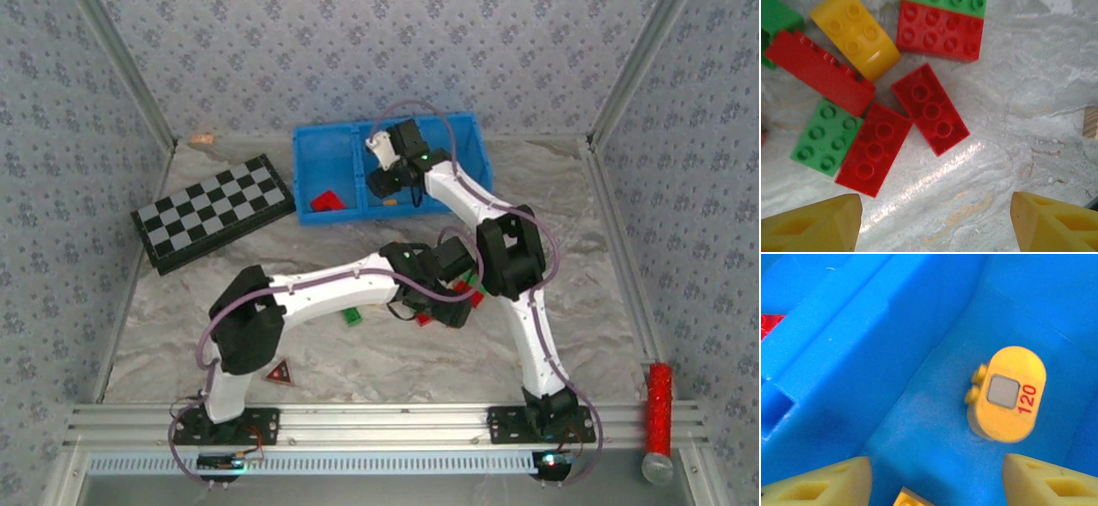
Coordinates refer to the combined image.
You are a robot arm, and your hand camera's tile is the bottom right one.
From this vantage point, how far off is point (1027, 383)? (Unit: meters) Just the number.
0.148
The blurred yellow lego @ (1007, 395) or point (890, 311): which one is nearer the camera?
point (890, 311)
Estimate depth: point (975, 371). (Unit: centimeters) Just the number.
18.4
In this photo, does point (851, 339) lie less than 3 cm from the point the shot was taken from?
Nope
